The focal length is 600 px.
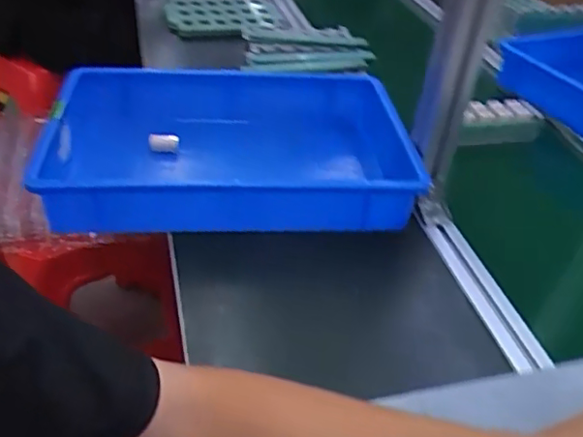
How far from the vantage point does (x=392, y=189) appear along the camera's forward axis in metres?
0.66

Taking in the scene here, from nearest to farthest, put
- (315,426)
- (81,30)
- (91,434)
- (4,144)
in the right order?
(91,434) < (315,426) < (4,144) < (81,30)

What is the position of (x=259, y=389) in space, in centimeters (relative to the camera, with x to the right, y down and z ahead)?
(-2.3, 12.1, 42.2)

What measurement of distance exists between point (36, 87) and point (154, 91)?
0.87 m

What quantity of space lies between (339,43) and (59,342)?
33.70 inches

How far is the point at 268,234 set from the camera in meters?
0.68

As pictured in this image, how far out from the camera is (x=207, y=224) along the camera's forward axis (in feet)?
2.19

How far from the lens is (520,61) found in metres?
1.08

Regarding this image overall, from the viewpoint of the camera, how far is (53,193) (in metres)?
0.62

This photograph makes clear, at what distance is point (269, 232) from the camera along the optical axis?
0.68m

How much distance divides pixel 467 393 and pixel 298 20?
0.94 meters

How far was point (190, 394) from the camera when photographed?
1.308 feet

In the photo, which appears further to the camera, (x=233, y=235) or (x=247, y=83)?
(x=247, y=83)

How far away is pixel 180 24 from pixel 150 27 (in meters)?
0.09

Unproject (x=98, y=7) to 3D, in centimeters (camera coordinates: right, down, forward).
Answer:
(-49.3, -54.0, 152.2)

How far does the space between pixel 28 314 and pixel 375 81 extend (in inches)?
26.19

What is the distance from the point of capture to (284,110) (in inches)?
34.88

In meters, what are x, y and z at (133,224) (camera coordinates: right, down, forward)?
(-0.174, 0.007, 0.657)

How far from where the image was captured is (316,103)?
0.88m

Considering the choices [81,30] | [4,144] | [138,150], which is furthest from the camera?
[81,30]

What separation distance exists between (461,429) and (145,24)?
1100mm

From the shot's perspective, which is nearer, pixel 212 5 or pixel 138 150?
pixel 138 150

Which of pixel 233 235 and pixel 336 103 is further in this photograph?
pixel 336 103
